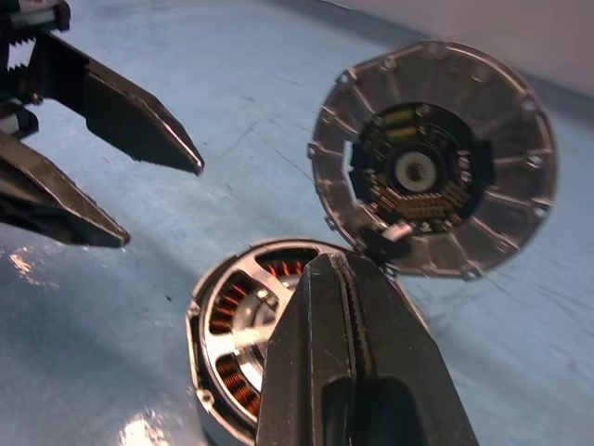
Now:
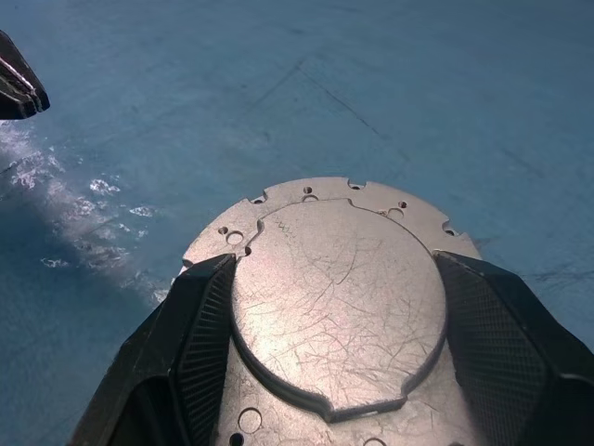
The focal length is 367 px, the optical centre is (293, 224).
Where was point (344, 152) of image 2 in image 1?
[295, 203]
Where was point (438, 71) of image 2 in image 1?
hidden
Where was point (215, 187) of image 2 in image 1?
[187, 231]
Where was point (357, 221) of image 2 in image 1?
hidden
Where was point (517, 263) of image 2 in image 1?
[430, 289]
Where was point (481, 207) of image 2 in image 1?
hidden
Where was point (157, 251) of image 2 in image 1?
[139, 287]
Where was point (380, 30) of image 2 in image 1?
[318, 100]
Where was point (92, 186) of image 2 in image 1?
hidden
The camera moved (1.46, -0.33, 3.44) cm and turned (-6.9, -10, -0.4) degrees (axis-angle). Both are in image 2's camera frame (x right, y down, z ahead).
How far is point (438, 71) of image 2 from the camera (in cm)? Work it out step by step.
Match in image 1: hidden, so can't triangulate
Depth by eye ≈ 25.7 cm
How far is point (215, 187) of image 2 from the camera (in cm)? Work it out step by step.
Match in image 1: (187, 231)
Lens distortion: small
Without the rotation = (187, 231) rotated by (6.9, 10, 0.4) degrees = (254, 187)
Parallax in x = 254 - 215 = 39 px
Pixels from centre = 254 - 293 = -39 px
Depth = (focal length * move right - pixels from centre * move ahead) / parallax = (367 * 1.46 - (-39) * 3.44) / 39 = (535.82 - (-134.16)) / 39 = 669.98 / 39 = 17.2 cm
